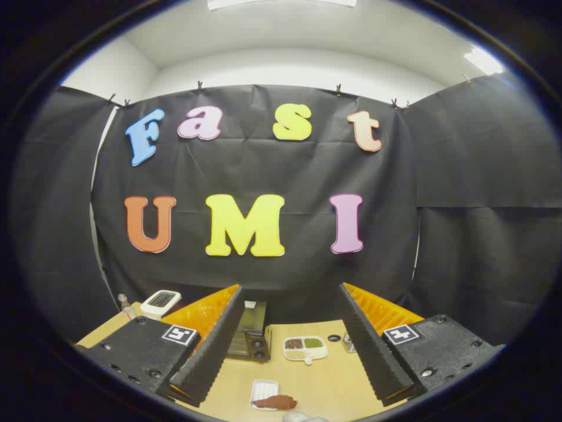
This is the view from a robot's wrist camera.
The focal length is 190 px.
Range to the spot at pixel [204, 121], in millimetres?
approximately 802mm
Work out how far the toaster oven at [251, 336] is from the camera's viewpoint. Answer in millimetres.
approximately 398mm
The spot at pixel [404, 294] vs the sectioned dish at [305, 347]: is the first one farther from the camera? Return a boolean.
true
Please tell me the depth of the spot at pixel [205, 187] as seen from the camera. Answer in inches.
approximately 31.6in
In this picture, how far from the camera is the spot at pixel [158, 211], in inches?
approximately 30.1in
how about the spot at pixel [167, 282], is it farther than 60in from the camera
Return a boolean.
false
